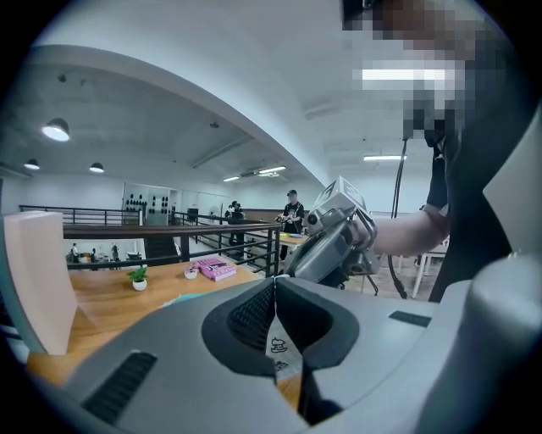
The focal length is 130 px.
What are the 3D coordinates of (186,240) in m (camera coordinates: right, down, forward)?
(-0.638, 0.184, 0.848)

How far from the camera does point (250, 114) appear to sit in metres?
1.15

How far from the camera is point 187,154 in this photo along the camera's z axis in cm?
388.1

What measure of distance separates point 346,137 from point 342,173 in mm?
1407

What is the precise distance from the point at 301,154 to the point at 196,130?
9.284ft

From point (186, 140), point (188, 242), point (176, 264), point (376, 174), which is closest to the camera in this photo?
point (176, 264)

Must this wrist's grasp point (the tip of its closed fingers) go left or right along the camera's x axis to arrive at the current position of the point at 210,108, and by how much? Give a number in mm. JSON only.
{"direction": "left", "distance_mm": 589}

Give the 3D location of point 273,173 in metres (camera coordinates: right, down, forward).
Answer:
(0.047, -1.599, 4.661)

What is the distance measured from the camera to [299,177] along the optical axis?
4880 millimetres

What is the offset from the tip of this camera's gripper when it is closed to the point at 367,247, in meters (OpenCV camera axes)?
(0.132, -0.006, 0.050)

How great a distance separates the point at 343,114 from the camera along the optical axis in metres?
2.15

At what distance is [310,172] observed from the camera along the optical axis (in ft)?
8.56

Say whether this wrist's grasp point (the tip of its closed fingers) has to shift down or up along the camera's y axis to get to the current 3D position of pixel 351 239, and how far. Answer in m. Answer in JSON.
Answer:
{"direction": "up", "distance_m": 0.023}

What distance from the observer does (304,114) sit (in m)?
2.26

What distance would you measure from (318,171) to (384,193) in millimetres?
2637

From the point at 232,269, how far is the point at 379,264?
0.71 m

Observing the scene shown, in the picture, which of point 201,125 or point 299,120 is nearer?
point 299,120

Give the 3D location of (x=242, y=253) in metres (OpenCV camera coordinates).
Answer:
(-0.603, 0.769, 2.546)

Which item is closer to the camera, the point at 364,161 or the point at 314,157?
the point at 314,157

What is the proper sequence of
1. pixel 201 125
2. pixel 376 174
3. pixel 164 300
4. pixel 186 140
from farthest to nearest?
pixel 376 174
pixel 186 140
pixel 201 125
pixel 164 300

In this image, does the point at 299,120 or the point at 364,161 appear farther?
the point at 364,161

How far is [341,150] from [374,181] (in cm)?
160.6

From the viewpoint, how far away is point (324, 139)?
3160 millimetres

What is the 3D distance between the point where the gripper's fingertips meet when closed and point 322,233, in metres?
0.10

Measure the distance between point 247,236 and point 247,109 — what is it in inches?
78.81

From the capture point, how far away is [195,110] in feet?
6.64

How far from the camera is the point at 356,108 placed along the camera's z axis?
1.84 m
